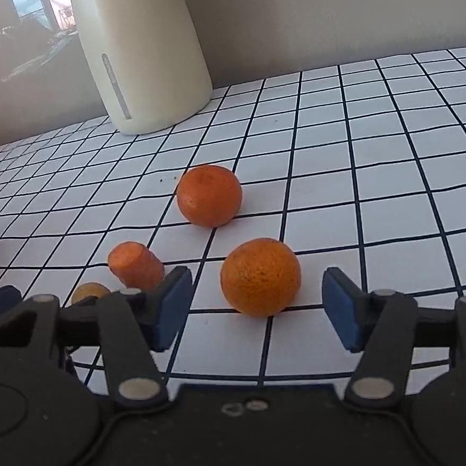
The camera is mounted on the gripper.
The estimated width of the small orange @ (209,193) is 4.2 cm.
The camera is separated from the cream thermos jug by 37.6 cm.
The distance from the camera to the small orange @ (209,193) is 24.7 cm.
